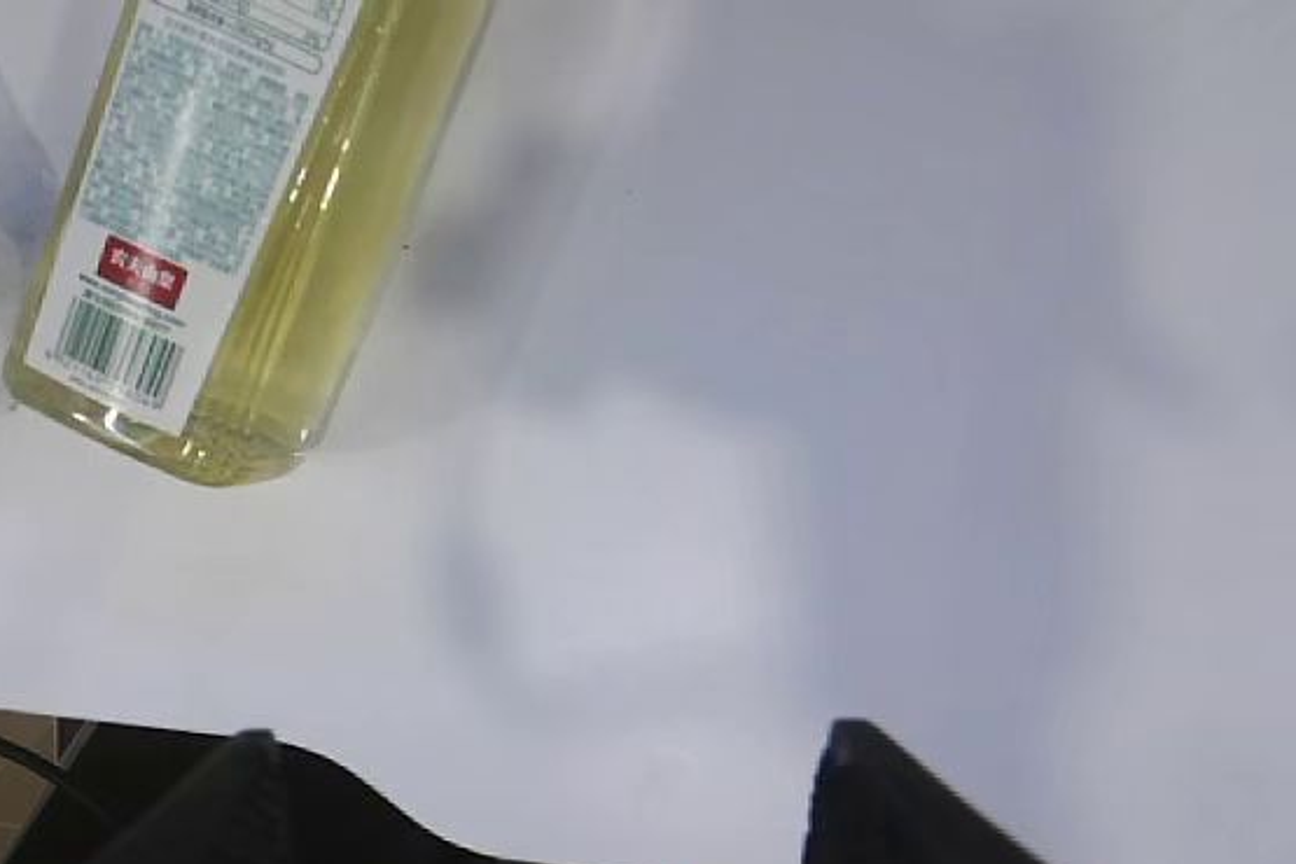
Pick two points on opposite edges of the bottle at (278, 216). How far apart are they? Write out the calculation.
Actual span ≈ 7.0 cm
Endpoints: (83, 142), (391, 260)
Span in the image = sqrt((391 - 83)^2 + (260 - 142)^2) = 330 px
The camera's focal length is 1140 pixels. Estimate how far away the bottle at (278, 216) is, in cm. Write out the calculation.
Depth = focal length * actual span / span in the image = 1140 * 7.0 / 330 = 24.2 cm
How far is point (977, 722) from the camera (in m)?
0.283
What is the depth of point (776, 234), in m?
0.274
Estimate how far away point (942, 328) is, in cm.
27.2
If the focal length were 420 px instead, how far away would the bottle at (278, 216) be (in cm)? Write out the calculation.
Depth = focal length * actual span / span in the image = 420 * 7.0 / 330 = 8.9 cm
